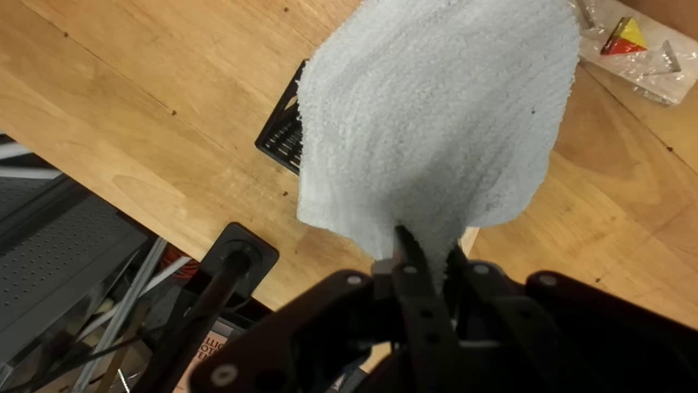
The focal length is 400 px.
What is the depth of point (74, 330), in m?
1.577
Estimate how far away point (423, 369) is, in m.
0.077
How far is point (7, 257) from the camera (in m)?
0.947
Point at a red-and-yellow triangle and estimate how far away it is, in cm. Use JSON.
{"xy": [626, 40], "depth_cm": 36.8}
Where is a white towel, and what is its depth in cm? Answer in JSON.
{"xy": [434, 83], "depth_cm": 14.5}
